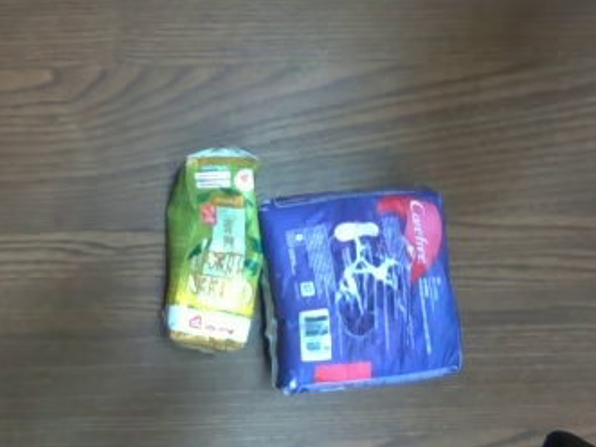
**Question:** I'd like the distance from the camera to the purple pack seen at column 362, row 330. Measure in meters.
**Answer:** That's 0.377 m.

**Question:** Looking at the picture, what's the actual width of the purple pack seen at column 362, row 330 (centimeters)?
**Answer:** 12.0 cm, roughly.

